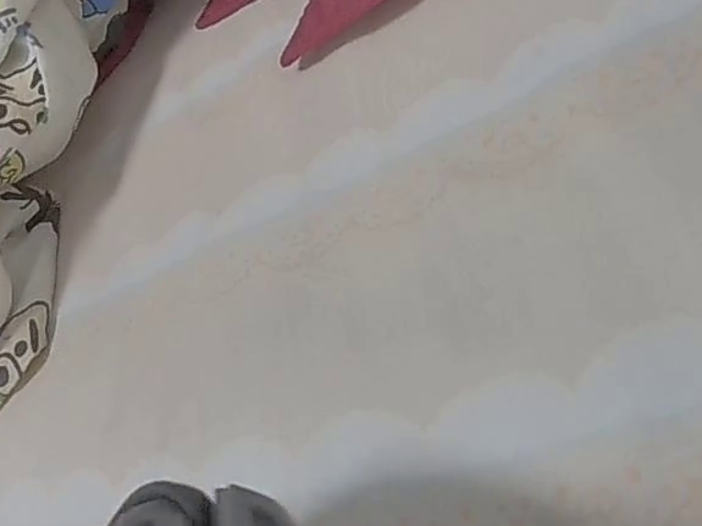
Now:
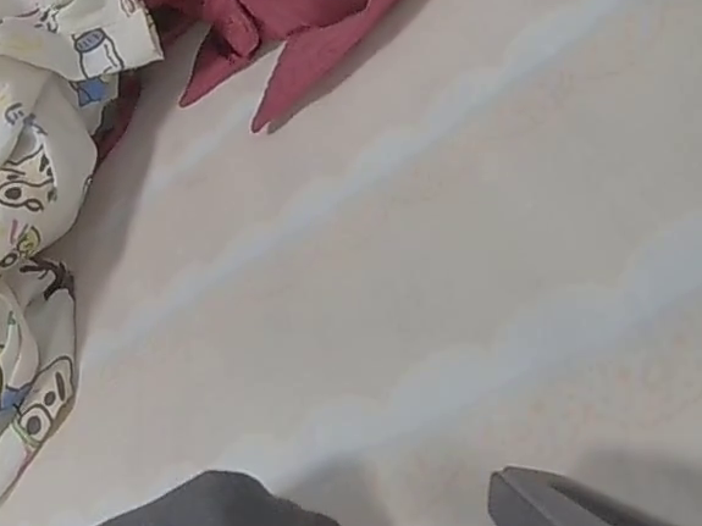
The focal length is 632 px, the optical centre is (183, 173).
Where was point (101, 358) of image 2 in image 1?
[82, 309]
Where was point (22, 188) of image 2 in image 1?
[8, 106]
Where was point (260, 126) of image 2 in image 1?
[291, 60]
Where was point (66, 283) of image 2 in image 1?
[51, 216]
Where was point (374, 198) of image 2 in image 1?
[431, 165]
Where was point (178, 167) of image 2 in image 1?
[189, 97]
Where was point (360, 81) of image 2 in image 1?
[420, 19]
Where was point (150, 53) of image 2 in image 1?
out of view
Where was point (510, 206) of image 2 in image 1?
[612, 203]
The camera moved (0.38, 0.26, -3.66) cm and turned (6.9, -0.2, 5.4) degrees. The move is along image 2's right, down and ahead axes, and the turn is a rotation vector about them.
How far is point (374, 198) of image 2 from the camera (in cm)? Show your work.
In image 1: (431, 165)
Lens distortion: too large to triangulate
Depth ≈ 17.9 cm
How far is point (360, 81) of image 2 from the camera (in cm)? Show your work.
In image 1: (420, 19)
Lens distortion: too large to triangulate
Depth ≈ 21.5 cm
